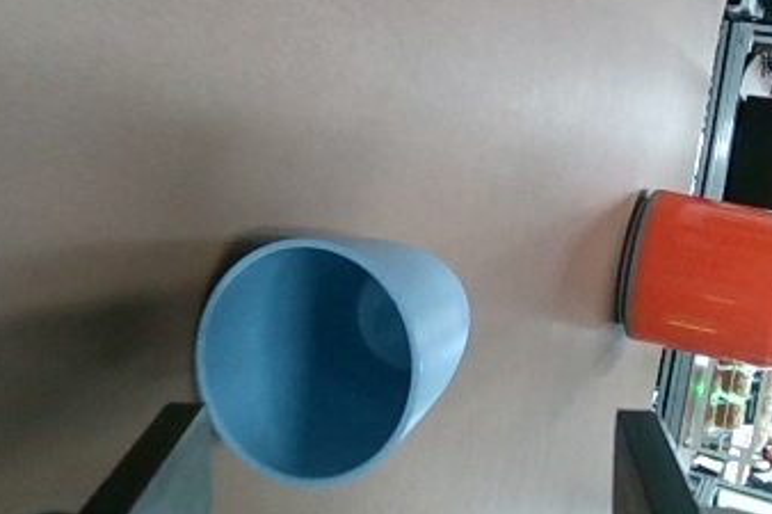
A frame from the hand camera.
Are you pointing at the cup at pixel <332, 341> closely enough that the miss is under 29 mm? True or false?
False.
What is the projected distance from the fingertips to the cup at pixel <332, 341> along the approach direction?
About 198 mm.
